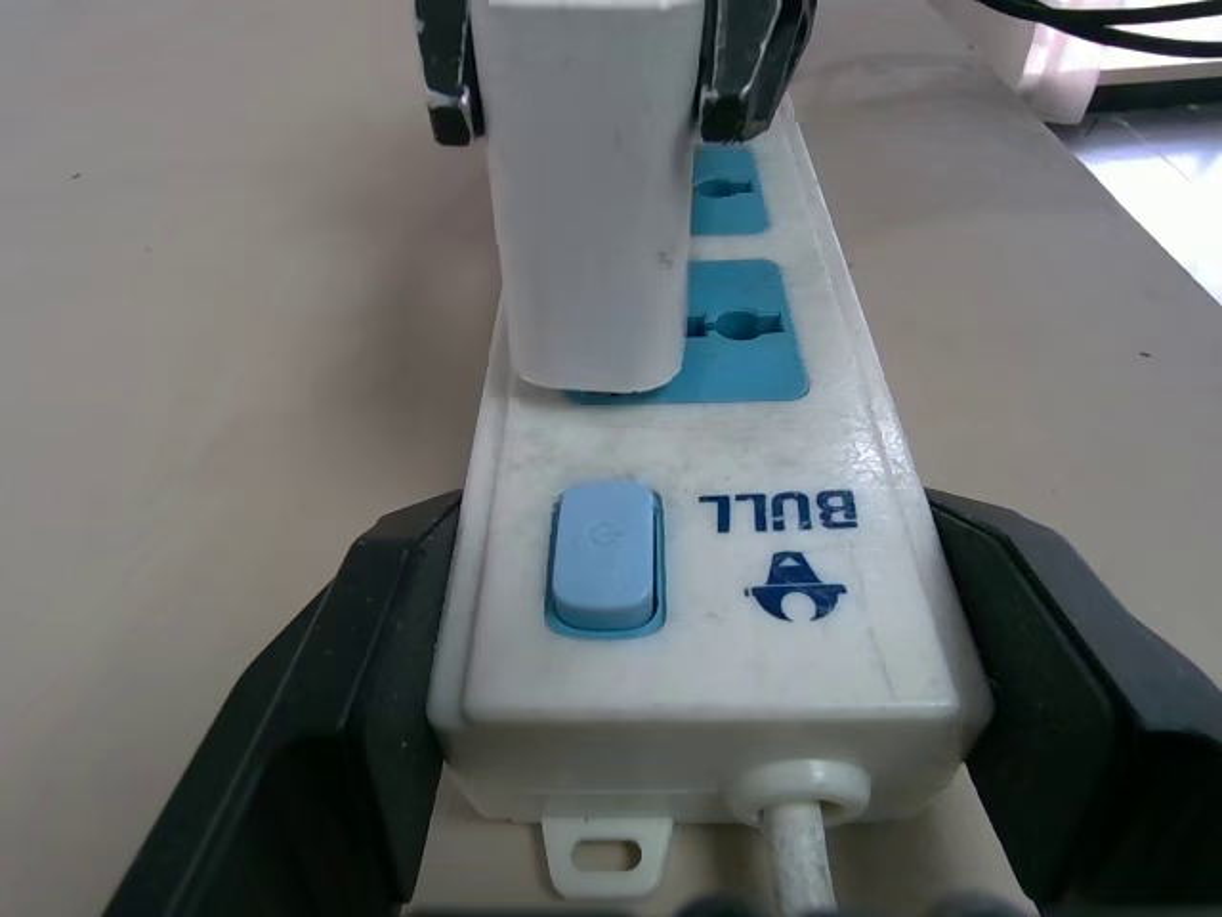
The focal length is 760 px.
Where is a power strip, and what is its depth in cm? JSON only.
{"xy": [804, 669], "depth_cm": 7.6}
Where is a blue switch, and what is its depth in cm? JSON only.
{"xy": [604, 583], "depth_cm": 8.0}
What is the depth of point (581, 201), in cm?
7.7
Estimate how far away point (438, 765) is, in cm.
7.9
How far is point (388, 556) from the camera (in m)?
0.080
